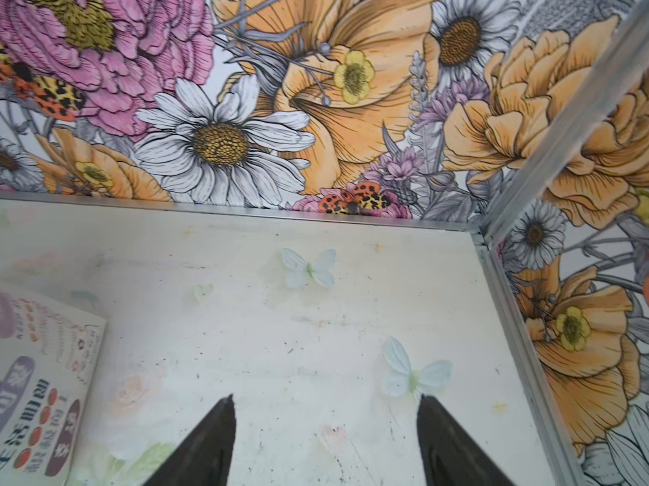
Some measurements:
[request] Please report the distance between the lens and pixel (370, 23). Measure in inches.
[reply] It's 14.4 in away.
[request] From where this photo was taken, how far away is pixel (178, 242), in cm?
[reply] Looks like 52.4 cm.
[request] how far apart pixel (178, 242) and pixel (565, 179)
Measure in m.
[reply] About 0.688 m apart.
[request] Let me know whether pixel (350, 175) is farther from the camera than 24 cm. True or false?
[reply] True.
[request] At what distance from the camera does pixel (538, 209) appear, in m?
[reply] Somewhere near 0.502 m.
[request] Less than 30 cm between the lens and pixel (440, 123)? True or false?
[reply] False.
